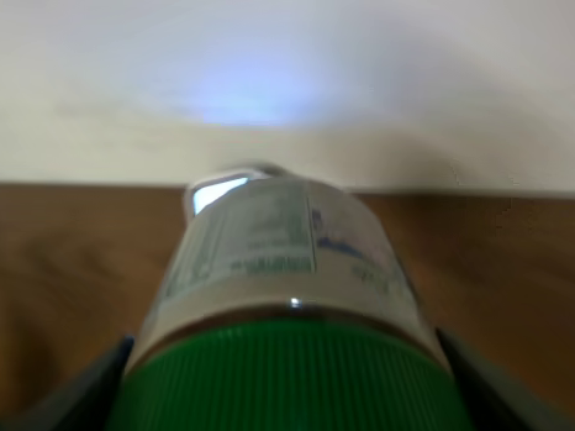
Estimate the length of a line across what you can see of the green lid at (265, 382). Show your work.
Actual span ≈ 5.7 cm
Endpoints: (125, 382), (453, 382)
Span in the image = 453 - 125 = 328 px
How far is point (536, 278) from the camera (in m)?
0.423
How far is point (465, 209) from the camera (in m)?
0.471
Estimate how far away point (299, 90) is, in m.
0.384
